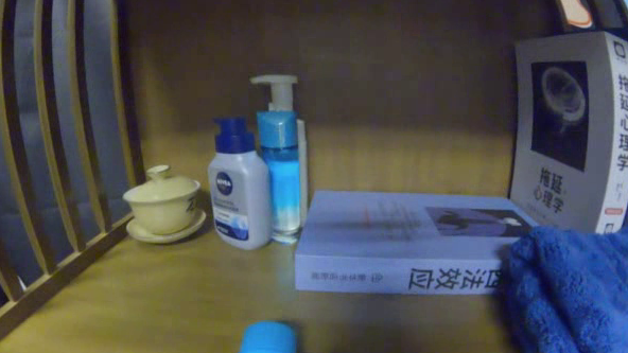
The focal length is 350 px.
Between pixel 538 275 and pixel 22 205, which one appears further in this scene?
pixel 22 205

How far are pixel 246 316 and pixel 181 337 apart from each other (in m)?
0.05

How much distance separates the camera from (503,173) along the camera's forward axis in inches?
14.69

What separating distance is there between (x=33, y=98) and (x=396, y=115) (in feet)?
1.80

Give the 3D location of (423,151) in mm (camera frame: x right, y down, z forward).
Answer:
(122, -36, 376)

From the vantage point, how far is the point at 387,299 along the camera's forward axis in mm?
232

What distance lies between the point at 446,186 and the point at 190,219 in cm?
28.5

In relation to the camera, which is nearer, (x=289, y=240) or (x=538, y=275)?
(x=538, y=275)

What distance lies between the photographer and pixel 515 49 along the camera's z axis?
1.062ft

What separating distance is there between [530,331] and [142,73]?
0.47 meters

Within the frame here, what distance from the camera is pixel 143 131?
39.4 cm

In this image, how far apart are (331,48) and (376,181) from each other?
6.98 inches

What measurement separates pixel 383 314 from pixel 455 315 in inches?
2.06

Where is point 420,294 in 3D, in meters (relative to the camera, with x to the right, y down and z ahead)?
(0.082, 0.096, 0.236)

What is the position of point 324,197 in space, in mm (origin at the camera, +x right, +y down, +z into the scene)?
(11, 25, 370)

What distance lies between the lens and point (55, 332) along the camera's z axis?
0.574 ft

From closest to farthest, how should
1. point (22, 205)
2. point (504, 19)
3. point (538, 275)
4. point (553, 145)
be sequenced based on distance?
point (538, 275), point (22, 205), point (553, 145), point (504, 19)

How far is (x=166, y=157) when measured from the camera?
1.317 feet

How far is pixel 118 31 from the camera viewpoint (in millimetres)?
343

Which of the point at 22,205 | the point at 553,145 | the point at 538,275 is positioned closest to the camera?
the point at 538,275

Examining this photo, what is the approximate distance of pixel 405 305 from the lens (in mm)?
223

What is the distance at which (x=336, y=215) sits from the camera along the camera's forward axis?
0.32m
